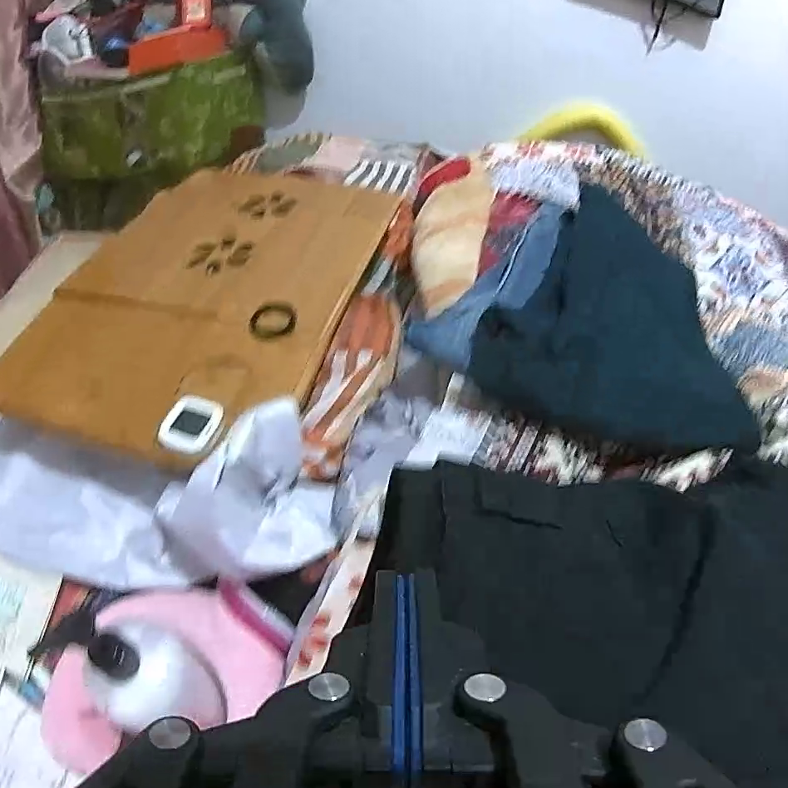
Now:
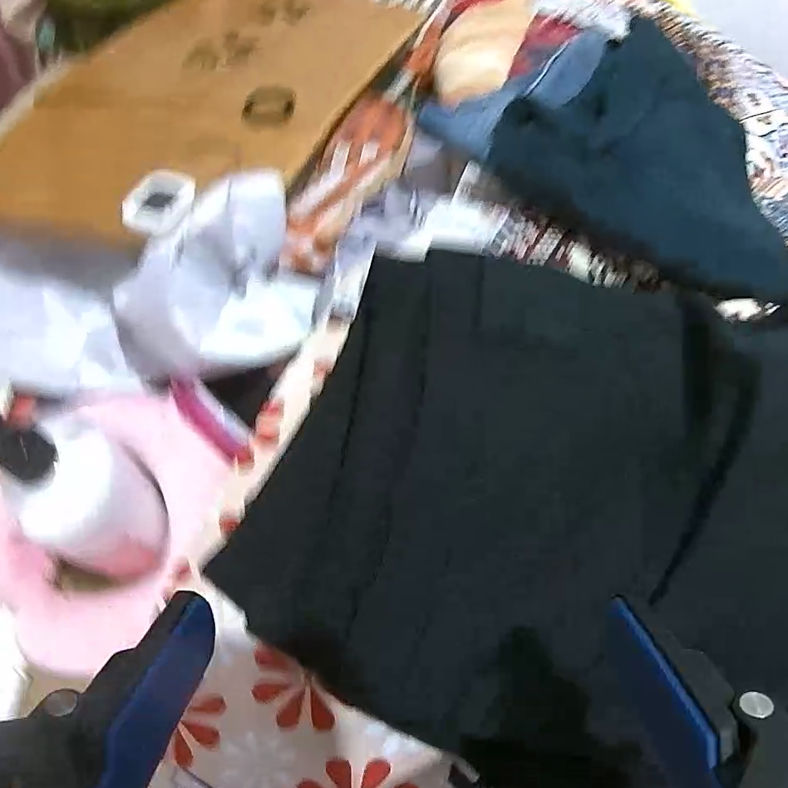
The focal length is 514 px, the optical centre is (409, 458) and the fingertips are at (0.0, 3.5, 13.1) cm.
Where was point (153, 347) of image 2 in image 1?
[199, 555]
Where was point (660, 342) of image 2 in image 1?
[628, 517]
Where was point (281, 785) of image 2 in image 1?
out of view
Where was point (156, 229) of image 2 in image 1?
[190, 447]
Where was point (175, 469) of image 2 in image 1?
[230, 662]
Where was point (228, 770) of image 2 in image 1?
out of view
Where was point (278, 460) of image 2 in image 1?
[329, 655]
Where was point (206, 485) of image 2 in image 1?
[260, 674]
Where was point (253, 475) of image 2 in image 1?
[312, 669]
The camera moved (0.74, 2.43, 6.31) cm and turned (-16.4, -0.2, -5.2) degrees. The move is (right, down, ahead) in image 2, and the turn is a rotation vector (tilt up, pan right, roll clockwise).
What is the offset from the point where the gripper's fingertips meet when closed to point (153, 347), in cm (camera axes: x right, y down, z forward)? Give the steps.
Match in image 1: (199, 555)
Lens distortion: too large to triangulate
Depth ~ 27.2 cm
Right of the camera ~ -15.1 cm
Down from the camera ~ -6.6 cm
Offset = (right, down, depth) - fingertips = (-15.1, -6.6, 27.2) - (0.0, 3.5, 13.1) = (-15.1, -10.1, 14.1) cm
Between the fingers? no
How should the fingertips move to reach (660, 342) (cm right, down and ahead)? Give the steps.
Match in image 1: (628, 517)
Lens distortion: too large to triangulate
Depth ~ 19.6 cm
Right of the camera ~ 10.7 cm
Down from the camera ~ -4.9 cm
Offset = (right, down, depth) - fingertips = (10.7, -4.9, 19.6) - (0.0, 3.5, 13.1) = (10.7, -8.4, 6.5) cm
Between the fingers? no
